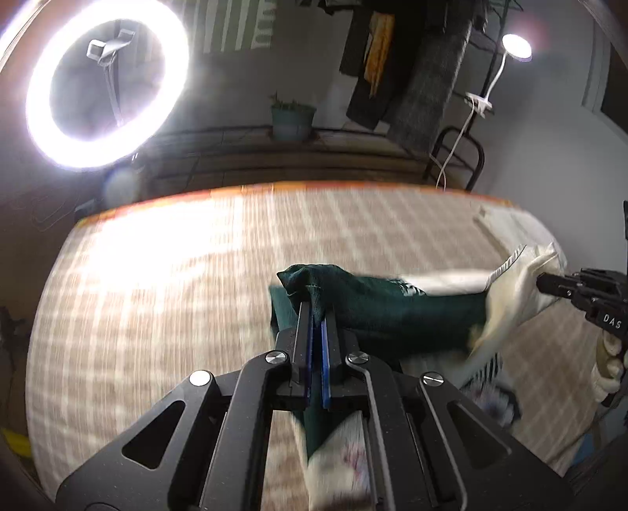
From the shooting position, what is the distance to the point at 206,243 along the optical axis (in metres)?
0.296

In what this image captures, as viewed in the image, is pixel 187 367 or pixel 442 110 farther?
pixel 442 110

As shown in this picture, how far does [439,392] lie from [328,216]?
319 mm

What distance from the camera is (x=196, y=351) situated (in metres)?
0.200

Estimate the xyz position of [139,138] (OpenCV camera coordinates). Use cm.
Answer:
(-31.0, -19.9, 30.7)

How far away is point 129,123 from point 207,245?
264 millimetres

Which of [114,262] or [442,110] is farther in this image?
[442,110]

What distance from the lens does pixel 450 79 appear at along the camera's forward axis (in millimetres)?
482

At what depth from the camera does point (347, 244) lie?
0.326 meters

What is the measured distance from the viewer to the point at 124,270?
24.6 centimetres

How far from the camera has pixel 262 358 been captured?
0.079m

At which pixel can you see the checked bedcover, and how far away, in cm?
(165,283), 24.5 cm

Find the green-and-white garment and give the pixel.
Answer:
(396, 310)

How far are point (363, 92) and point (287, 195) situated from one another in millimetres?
717

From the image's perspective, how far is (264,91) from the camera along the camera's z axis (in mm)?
1051

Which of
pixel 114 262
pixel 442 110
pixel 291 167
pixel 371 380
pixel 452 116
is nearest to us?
pixel 371 380

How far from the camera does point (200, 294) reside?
0.245 metres

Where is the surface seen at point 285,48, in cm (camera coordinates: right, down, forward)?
(-14.8, -101.8, 88.7)

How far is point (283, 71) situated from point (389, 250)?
1.176m
